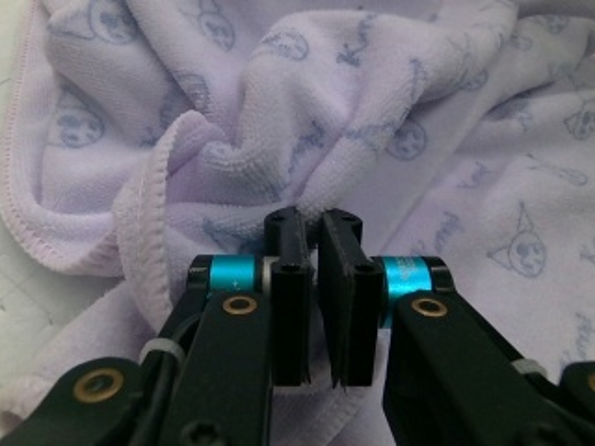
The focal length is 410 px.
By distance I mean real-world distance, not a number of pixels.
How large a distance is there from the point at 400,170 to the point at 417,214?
0.018m

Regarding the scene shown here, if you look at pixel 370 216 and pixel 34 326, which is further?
pixel 370 216

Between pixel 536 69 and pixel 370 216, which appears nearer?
pixel 370 216

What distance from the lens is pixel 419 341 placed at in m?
0.065

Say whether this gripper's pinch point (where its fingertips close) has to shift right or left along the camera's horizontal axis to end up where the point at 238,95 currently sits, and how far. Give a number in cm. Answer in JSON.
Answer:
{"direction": "left", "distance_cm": 2.0}

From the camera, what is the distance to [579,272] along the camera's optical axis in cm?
16.9

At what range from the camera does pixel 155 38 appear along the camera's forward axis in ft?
0.417

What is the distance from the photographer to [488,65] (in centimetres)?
18.2

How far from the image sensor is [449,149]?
16.8cm

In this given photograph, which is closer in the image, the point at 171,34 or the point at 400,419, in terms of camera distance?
the point at 400,419

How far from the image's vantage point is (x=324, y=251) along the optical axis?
0.095 metres

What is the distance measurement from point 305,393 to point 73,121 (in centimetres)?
11.6

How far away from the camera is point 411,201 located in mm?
153

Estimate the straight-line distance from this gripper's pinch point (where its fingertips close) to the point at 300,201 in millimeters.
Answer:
14

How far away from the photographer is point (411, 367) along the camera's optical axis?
0.219ft

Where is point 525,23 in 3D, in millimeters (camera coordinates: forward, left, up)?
(205, -112, 98)

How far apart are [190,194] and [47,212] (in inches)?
1.51

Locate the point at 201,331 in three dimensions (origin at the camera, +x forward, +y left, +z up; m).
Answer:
(0.064, 0.016, -0.018)

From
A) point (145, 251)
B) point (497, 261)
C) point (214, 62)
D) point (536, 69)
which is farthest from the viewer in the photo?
point (536, 69)

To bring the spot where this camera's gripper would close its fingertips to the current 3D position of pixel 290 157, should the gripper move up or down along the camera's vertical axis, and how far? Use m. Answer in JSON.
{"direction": "up", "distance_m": 0.027}

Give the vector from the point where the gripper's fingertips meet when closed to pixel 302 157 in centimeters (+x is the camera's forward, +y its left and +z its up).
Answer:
(0.8, 0.0, 2.7)

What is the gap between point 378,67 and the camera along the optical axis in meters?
0.139

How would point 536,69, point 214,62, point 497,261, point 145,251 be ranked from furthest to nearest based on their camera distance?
point 536,69, point 497,261, point 214,62, point 145,251

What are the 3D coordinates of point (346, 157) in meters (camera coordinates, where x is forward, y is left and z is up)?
(0.120, -0.014, 0.019)

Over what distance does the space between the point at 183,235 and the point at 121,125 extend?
61 mm

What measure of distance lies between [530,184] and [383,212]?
0.078m

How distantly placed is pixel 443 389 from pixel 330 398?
0.042 meters
